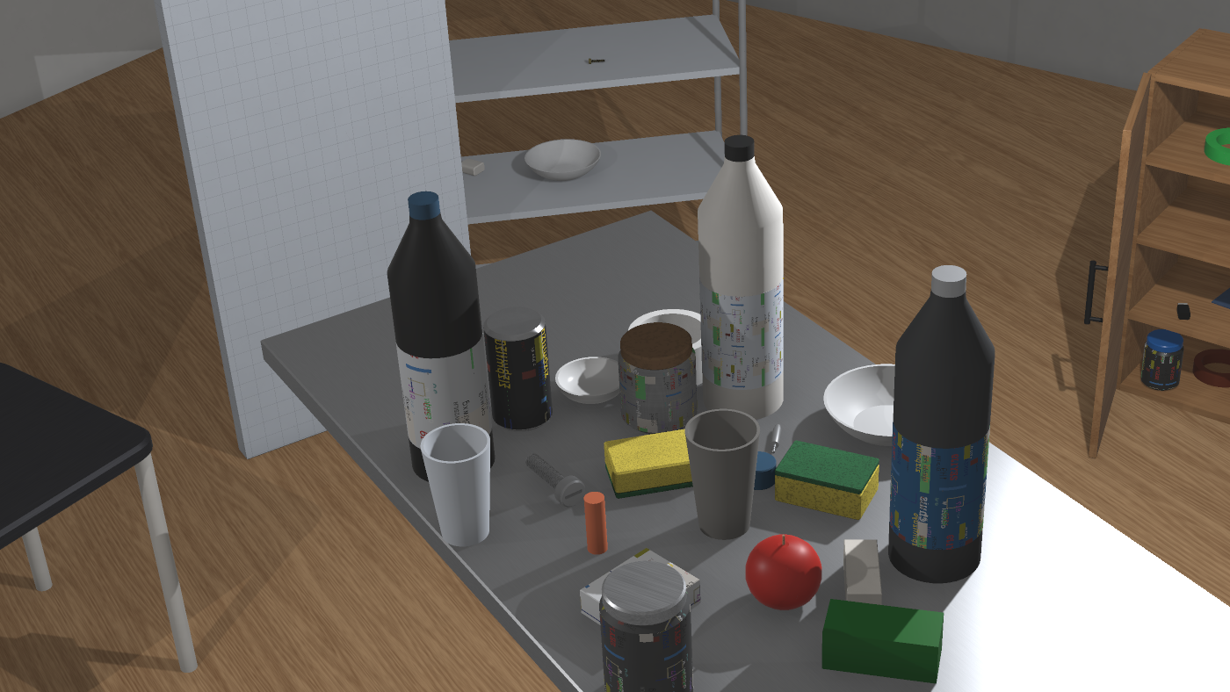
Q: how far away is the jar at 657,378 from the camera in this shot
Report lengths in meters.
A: The camera is separated from the jar at 657,378 by 1.93 m.
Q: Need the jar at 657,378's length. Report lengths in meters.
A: A ruler laid along the jar at 657,378 would read about 0.12 m.
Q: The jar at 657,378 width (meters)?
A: The real-world width of the jar at 657,378 is close to 0.08 m.
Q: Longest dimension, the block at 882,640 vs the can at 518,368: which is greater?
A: Physically, out of the can at 518,368 and the block at 882,640, the larger is the can.
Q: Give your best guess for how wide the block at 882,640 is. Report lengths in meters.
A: Measured across, the block at 882,640 comes to 0.06 m.
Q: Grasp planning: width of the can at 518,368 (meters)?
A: The width of the can at 518,368 is 0.07 m.
